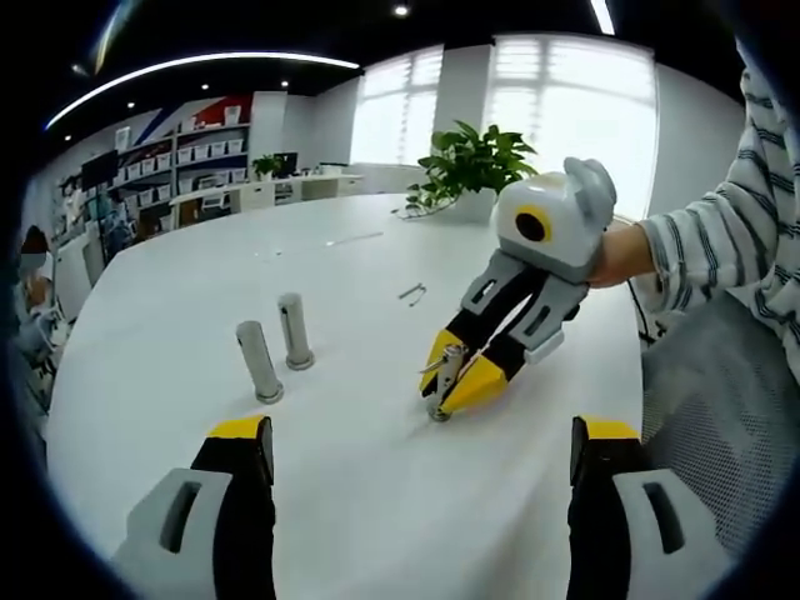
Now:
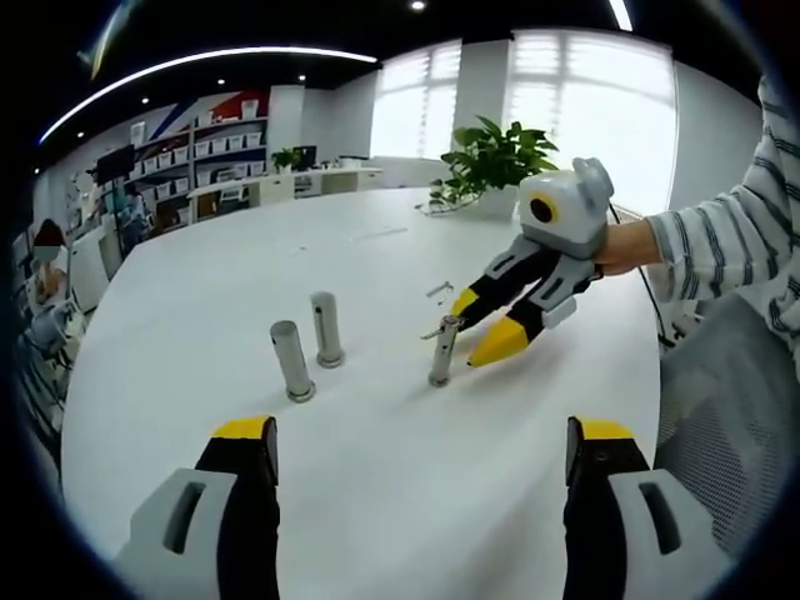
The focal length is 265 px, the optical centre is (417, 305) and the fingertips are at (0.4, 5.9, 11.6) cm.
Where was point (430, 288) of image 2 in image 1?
[403, 290]
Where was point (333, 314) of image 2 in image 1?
[299, 315]
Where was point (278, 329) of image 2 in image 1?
[243, 330]
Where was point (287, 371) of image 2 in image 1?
[255, 373]
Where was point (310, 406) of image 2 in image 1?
[280, 408]
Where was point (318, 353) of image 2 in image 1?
[286, 355]
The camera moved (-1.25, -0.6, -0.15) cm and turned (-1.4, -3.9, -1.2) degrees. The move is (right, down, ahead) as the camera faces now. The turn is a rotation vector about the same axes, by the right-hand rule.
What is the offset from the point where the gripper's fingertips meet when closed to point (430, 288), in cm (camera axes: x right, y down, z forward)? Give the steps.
Same point in image 1: (403, 290)
Lens distortion: small
Without the rotation = (403, 290) rotated by (1.4, 3.9, 1.2) degrees = (421, 283)
Disparity in x = 421 − 430 = -9 px, too small to triangulate
Depth by eye ≈ 36.5 cm
Right of the camera = (x − centre x) × depth / focal length = (430 − 417) × 36.5 / 265 = 1.8 cm
Down from the camera = (y − centre y) × depth / focal length = (288 − 305) × 36.5 / 265 = -2.3 cm
Offset = (right, down, depth) − fingertips = (1.8, -2.3, 36.5) − (0.4, 5.9, 11.6) = (1.4, -8.2, 24.9) cm
Is that point where the fingertips would close? no
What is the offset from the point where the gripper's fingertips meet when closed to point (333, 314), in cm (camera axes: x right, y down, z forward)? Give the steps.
Same point in image 1: (299, 315)
Lens distortion: too large to triangulate
Depth by eye ≈ 20.1 cm
Right of the camera ≈ -6.6 cm
Down from the camera ≈ 0.7 cm
Offset = (right, down, depth) − fingertips = (-6.6, 0.7, 20.1) − (0.4, 5.9, 11.6) = (-7.0, -5.2, 8.5) cm
Is that point where the fingertips would close? no
